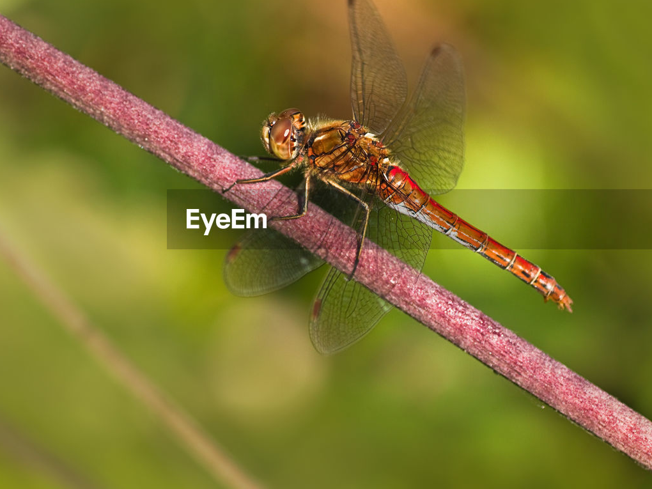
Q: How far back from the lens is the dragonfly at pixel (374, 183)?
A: About 8.9 cm.
